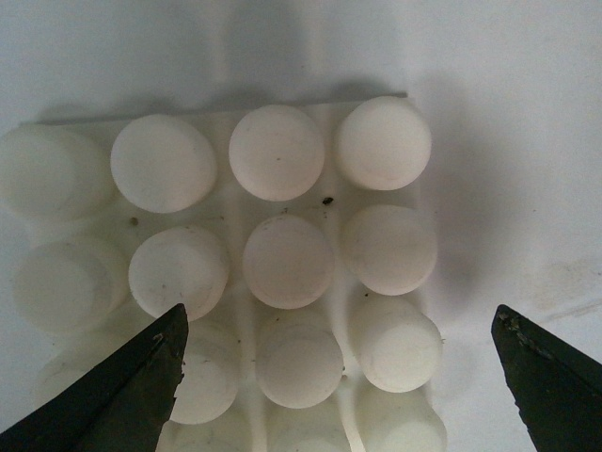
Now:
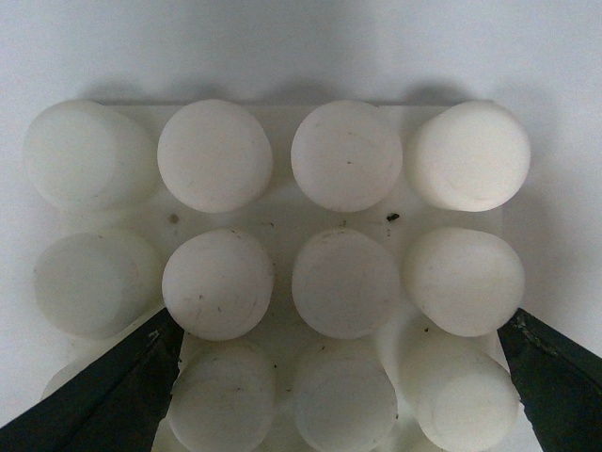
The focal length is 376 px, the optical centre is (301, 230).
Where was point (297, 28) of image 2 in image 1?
out of view
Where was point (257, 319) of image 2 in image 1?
moved
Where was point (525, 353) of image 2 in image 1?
on the gripper
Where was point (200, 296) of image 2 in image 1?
moved
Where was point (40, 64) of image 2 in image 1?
out of view
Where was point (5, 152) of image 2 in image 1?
out of view
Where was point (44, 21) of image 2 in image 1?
out of view
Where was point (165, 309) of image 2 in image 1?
on the gripper
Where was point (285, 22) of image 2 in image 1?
out of view
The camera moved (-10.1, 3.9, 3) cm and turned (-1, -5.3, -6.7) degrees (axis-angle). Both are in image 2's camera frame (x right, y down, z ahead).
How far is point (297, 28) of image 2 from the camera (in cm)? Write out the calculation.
Same point in image 1: out of view, so can't triangulate
Depth ≈ 9.8 cm
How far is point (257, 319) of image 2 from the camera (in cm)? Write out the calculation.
Same point in image 1: it moved, so can't triangulate
Depth ≈ 8.5 cm
